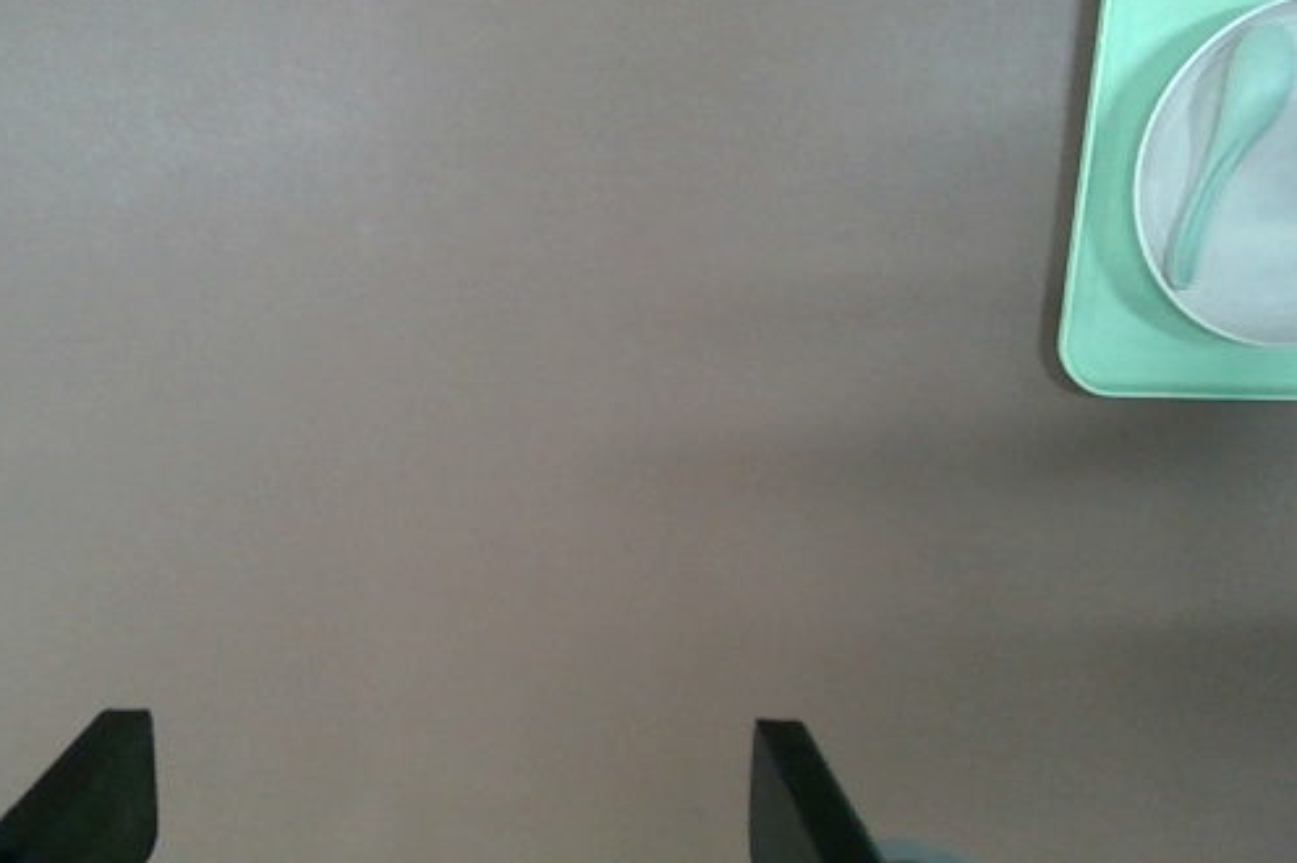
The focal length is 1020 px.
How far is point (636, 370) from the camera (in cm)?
61.6
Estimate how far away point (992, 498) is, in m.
0.630
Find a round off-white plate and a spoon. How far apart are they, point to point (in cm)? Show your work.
Round off-white plate: pixel (1269, 288), depth ≈ 59.7 cm
Spoon: pixel (1261, 61), depth ≈ 56.3 cm
Gap across the image ≈ 12.8 cm
Depth gap = 59.7 - 56.3 = 3.4 cm
Total distance = √(gap across the image² + depth gap²) = √(12.8² + 3.4²) = 13.2 cm
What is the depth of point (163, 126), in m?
0.590
